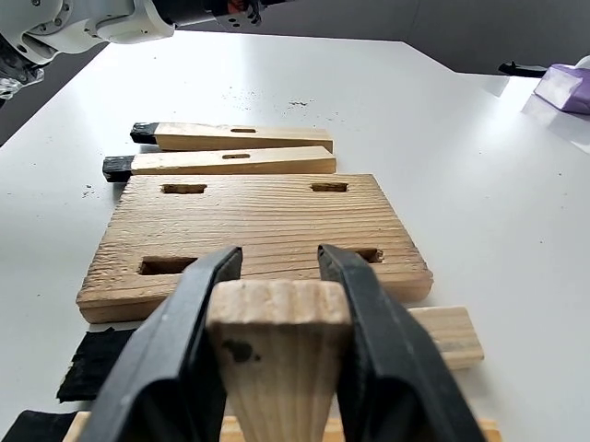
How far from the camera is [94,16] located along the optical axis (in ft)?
0.74

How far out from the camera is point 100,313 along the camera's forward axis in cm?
15.6

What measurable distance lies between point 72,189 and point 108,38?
0.450 feet

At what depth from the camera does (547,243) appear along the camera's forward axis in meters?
0.24

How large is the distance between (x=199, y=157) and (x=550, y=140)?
1.486ft

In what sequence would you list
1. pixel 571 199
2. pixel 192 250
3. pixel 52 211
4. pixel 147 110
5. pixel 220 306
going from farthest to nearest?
pixel 147 110 → pixel 571 199 → pixel 52 211 → pixel 192 250 → pixel 220 306

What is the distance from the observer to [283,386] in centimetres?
6.7

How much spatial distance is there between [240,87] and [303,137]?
21.9cm

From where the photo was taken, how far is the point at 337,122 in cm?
37.9

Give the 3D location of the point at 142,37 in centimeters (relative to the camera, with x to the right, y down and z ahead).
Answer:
(-12.7, -17.7, 24.8)

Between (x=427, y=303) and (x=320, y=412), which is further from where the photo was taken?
(x=427, y=303)

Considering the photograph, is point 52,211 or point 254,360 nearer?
point 254,360

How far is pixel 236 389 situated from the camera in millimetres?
69

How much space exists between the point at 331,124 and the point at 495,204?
0.21m

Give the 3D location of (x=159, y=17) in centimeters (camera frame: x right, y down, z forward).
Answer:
(-10.6, -18.3, 23.3)

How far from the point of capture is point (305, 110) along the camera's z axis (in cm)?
40.1

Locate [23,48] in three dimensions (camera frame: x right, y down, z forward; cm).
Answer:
(-21.9, -15.8, 22.6)

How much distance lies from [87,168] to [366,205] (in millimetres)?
263

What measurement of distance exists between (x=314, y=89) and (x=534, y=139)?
31.6cm

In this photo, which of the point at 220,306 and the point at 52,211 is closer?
the point at 220,306

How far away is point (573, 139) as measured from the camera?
0.38 meters

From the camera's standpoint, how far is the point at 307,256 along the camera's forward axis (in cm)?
17.7

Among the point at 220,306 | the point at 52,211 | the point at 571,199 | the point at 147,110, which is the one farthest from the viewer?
the point at 147,110
